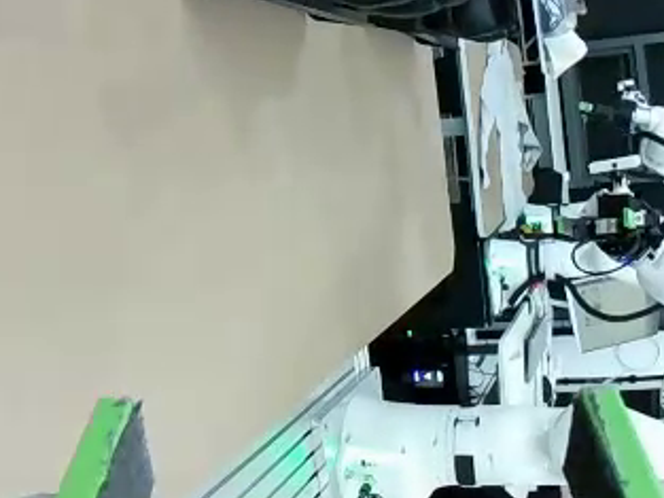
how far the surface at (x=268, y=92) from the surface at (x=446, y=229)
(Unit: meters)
0.579 meters
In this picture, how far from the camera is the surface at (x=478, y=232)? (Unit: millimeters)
1991 millimeters
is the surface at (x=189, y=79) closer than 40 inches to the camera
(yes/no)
yes
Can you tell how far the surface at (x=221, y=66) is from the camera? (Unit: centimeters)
53.1 centimeters
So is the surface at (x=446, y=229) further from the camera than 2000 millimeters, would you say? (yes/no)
no
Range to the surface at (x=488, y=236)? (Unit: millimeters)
2072 millimeters
